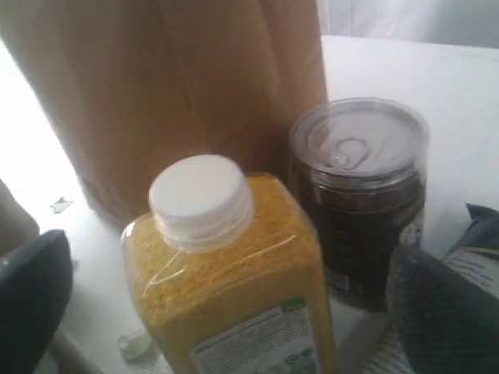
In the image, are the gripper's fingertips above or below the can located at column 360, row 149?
below
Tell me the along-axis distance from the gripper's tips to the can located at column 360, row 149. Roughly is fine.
approx. 0.11 metres
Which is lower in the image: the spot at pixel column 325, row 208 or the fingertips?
the fingertips
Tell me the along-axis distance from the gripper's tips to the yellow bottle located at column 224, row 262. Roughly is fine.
approx. 0.04 metres
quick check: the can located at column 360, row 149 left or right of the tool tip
right
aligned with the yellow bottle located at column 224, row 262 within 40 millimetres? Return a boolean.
true
